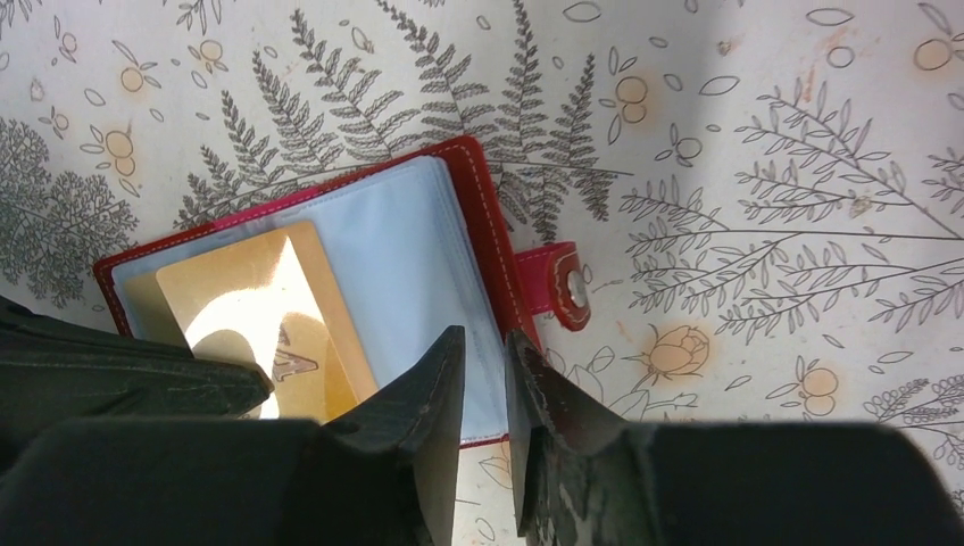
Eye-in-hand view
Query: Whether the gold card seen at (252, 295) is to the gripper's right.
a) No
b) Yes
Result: a
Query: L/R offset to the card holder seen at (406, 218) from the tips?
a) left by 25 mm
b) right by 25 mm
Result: a
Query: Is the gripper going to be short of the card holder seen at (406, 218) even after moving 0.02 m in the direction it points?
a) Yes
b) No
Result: a
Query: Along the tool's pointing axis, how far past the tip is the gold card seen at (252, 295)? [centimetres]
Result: 2.0 cm
